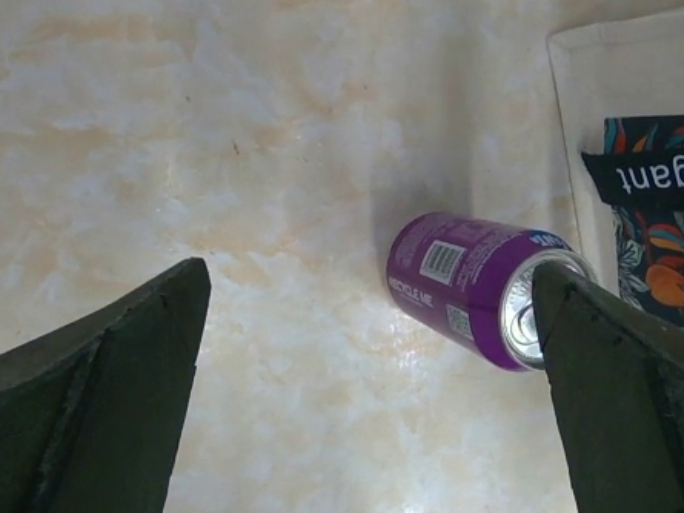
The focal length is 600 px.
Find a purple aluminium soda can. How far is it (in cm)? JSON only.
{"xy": [460, 272], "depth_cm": 27.4}
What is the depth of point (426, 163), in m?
0.356
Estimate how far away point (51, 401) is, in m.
0.078
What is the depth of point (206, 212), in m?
0.310
